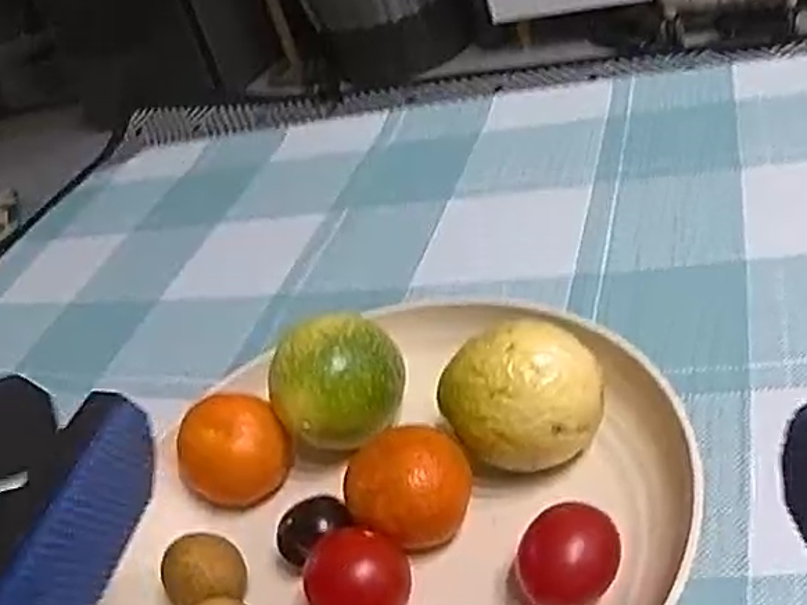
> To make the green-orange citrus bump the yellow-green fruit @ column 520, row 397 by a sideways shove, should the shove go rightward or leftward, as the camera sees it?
Rightward.
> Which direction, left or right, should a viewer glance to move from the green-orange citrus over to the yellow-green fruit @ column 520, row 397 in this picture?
Right.
